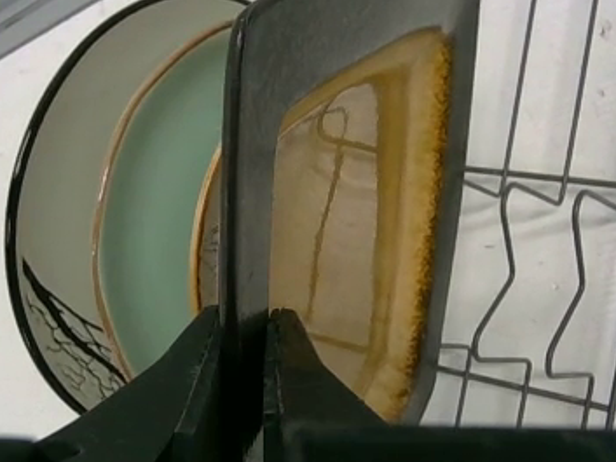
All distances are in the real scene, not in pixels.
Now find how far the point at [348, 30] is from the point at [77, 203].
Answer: about 0.138 m
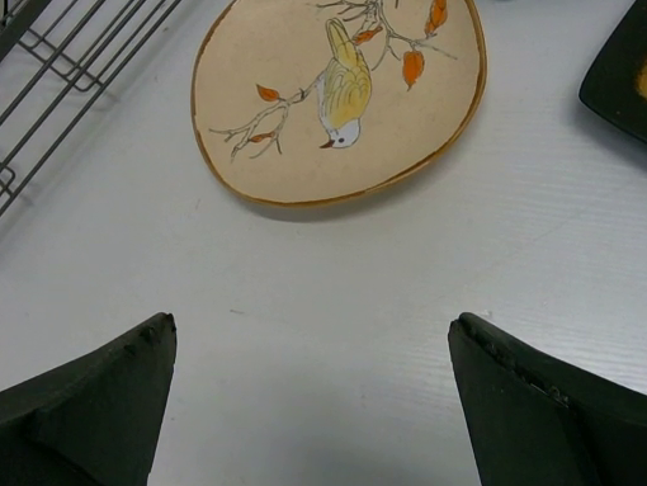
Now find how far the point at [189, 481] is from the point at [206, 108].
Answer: about 0.239 m
